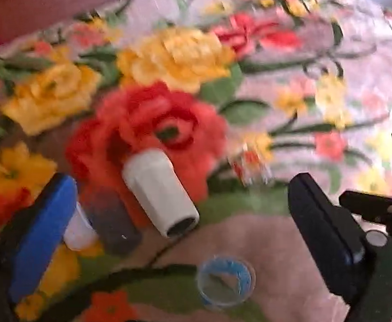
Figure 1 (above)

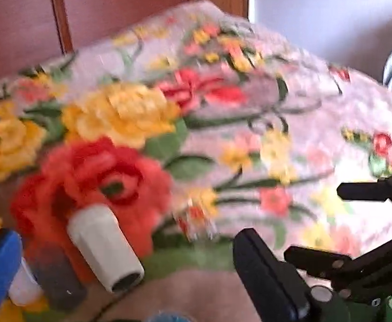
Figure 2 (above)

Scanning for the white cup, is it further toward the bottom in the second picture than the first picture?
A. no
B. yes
B
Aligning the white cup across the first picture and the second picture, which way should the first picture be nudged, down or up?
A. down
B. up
A
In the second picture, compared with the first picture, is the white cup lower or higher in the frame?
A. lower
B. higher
A
